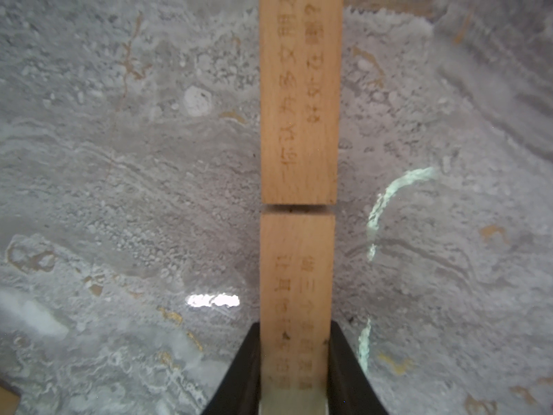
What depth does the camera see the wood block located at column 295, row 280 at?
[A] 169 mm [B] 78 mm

B

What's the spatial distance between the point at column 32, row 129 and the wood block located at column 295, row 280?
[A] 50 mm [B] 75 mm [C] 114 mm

C

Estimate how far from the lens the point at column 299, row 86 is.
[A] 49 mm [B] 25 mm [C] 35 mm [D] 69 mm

D

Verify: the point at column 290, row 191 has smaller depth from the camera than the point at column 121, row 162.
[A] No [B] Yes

B

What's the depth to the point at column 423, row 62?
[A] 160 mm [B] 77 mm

B

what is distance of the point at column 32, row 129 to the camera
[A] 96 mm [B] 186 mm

A

